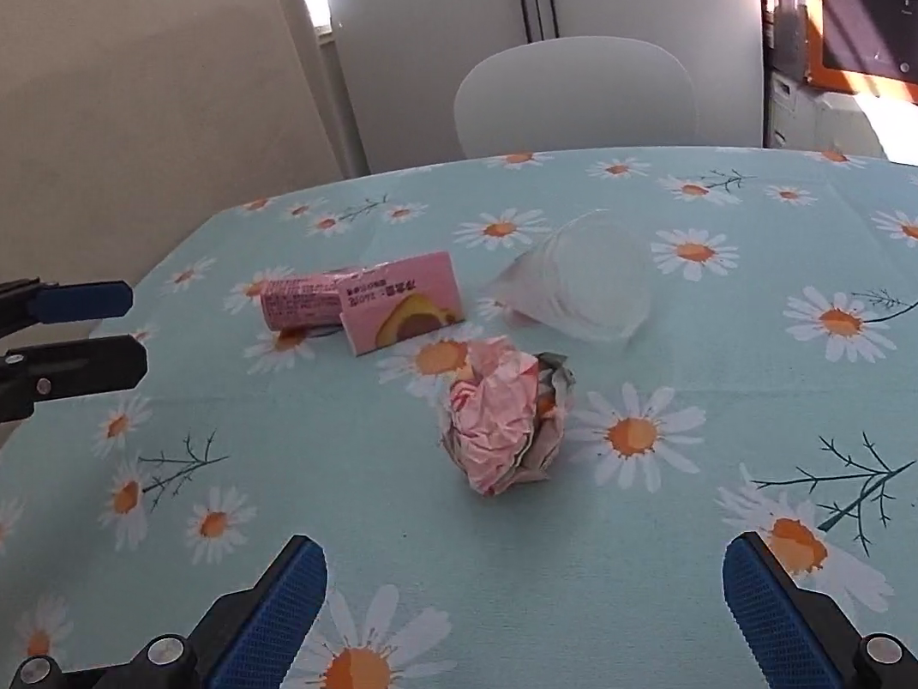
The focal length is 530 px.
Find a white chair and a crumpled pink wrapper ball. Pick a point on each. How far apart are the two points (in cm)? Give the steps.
White chair: pixel (576, 92), depth ~ 73.6 cm
Crumpled pink wrapper ball: pixel (503, 426), depth ~ 16.1 cm
Offset across the image ~ 50.5 cm
Depth offset = 73.6 - 16.1 = 57.5 cm
Straight-line distance = sqrt(offset across the image**2 + depth offset**2) = sqrt(50.5**2 + 57.5**2) = 76.5 cm
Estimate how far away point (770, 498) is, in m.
0.17
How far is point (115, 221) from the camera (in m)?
0.41
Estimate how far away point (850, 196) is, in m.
0.33
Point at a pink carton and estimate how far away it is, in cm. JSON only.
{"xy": [402, 315], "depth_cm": 26.3}
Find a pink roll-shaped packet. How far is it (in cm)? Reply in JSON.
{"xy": [297, 298], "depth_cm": 27.5}
